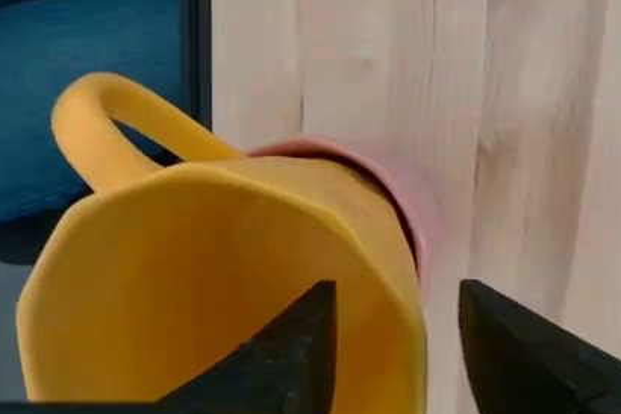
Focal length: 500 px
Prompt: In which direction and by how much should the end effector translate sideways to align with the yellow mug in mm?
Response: Left by 57 mm

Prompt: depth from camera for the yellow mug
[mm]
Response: 120 mm

